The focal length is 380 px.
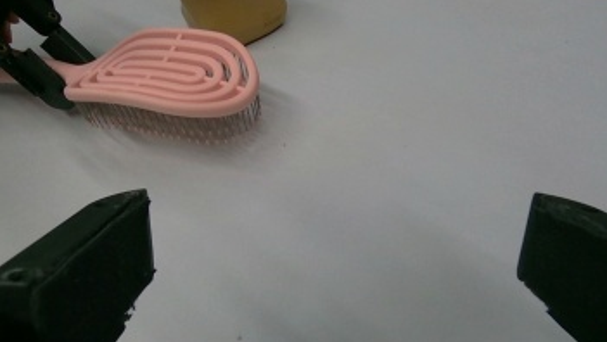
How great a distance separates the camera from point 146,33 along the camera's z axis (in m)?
0.25

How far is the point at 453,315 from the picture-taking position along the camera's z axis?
150 millimetres

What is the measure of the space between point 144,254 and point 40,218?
16.4 centimetres

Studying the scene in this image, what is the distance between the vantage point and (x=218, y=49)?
237 mm

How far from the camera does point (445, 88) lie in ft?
0.81

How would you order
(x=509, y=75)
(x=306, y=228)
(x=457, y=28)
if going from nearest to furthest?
1. (x=306, y=228)
2. (x=509, y=75)
3. (x=457, y=28)

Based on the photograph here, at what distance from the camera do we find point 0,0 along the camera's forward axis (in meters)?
0.24

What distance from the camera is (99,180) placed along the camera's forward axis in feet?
0.71

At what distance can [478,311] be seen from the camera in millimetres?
150

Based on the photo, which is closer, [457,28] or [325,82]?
[325,82]

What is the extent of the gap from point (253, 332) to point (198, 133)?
0.434ft

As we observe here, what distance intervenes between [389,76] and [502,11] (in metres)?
0.13

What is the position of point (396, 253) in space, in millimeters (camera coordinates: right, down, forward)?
(42, 37, 170)

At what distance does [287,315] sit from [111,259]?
3.95 inches

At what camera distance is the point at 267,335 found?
0.15 m

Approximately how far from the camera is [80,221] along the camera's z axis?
0.234 feet

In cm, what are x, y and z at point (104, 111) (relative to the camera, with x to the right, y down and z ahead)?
(-13.2, -4.0, 24.6)

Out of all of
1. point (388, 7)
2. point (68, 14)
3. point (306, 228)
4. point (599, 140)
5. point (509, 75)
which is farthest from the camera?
point (68, 14)

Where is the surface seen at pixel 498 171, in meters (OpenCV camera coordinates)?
(0.101, 0.000, 0.196)

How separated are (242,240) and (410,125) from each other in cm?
12.1

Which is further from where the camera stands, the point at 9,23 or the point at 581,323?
the point at 9,23

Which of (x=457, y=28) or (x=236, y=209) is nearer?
(x=236, y=209)

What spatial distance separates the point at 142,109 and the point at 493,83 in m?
0.23
